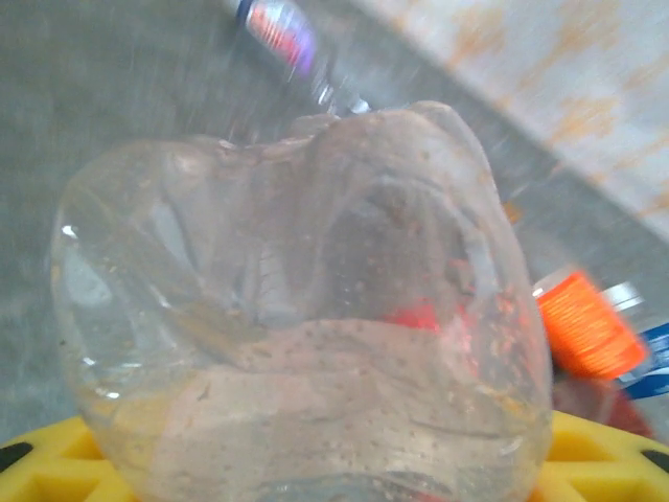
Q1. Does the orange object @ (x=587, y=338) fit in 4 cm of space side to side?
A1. no

